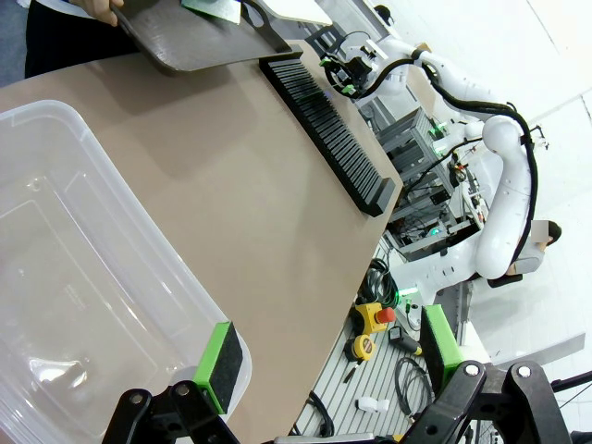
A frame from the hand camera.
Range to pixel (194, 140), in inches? approximately 19.9in
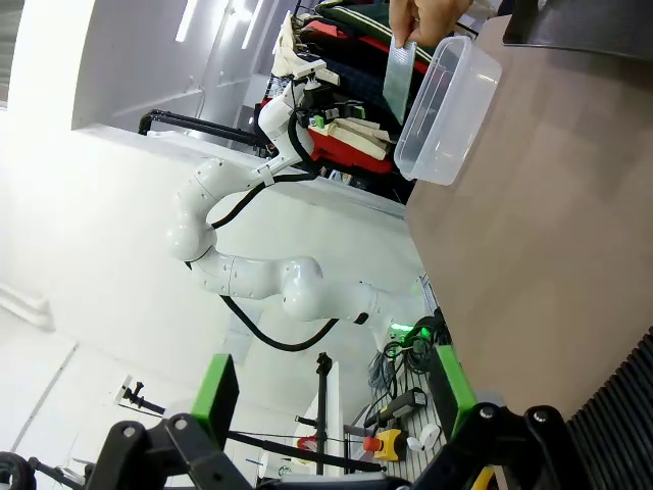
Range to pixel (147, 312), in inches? approximately 92.8in
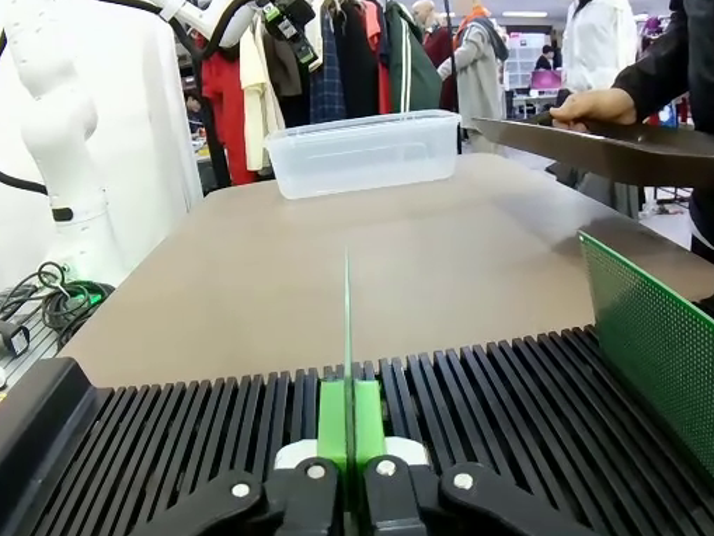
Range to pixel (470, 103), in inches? approximately 123.7in
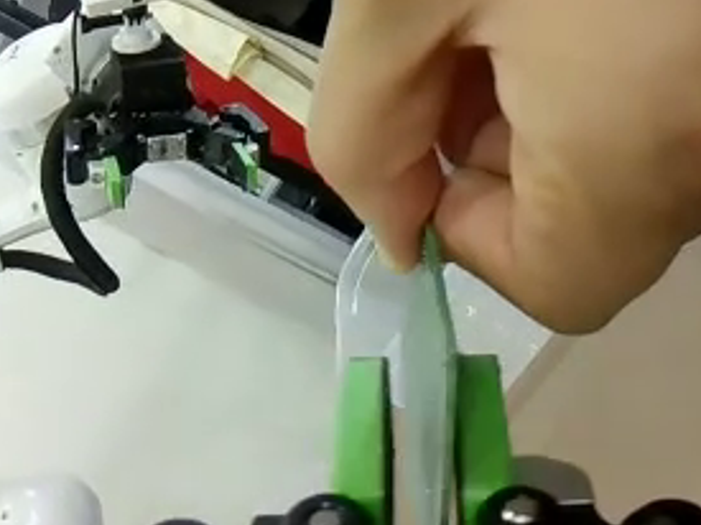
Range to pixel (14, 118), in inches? approximately 30.1in
